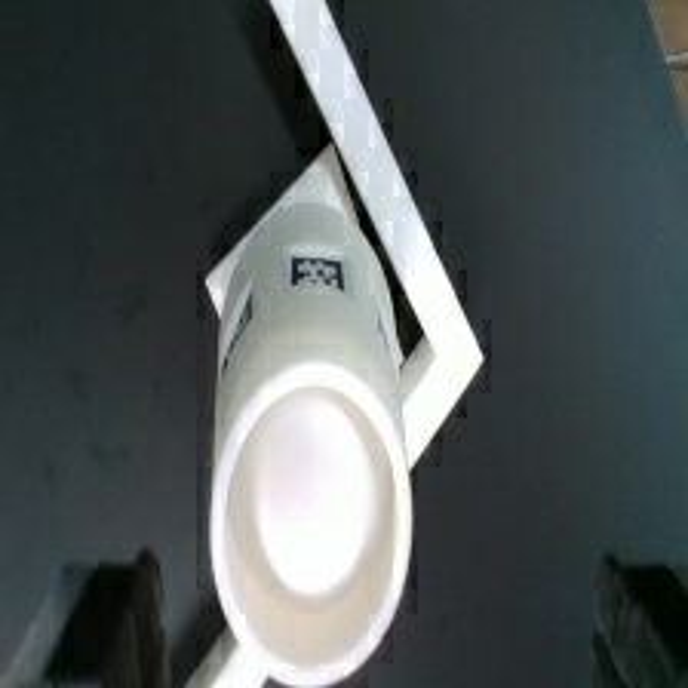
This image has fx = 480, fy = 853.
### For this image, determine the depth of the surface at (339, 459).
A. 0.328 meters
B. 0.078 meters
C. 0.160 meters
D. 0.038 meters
C

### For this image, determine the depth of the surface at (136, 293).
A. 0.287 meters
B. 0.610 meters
A

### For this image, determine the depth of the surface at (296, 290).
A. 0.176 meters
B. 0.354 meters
A

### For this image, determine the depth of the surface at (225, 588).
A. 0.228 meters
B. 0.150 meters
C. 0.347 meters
B

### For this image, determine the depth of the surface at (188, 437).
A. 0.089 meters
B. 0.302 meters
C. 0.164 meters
B

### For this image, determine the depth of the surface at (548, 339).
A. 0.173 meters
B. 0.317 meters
B

